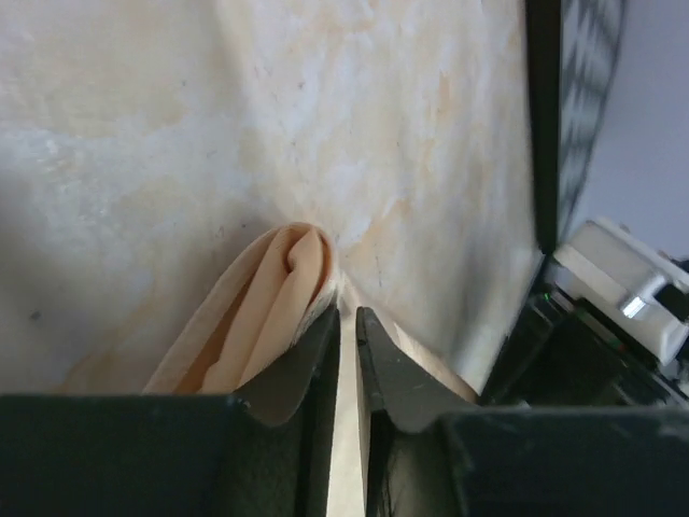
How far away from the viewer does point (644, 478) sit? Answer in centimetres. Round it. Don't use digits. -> three centimetres
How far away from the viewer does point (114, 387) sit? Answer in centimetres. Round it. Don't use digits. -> ten centimetres
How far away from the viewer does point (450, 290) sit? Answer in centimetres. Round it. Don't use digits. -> twenty-seven centimetres
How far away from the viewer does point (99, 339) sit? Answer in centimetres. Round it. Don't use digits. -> nine centimetres
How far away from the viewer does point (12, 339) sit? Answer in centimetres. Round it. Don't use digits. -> eight centimetres
